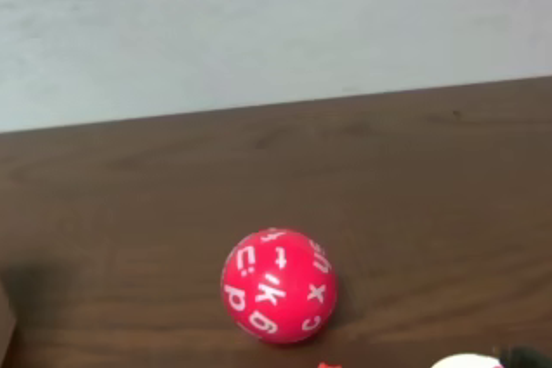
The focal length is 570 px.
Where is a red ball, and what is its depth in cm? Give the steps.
Pixel: (278, 276)
Endpoints: (223, 285), (335, 285)
Size in the image = 335 - 223 = 112 px
Actual size ≈ 5.9 cm
Depth = focal length * actual size / size in the image = 570 * 5.9 / 112 = 30.0 cm
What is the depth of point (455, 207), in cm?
41.0
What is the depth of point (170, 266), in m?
0.394
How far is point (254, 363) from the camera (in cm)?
31.0
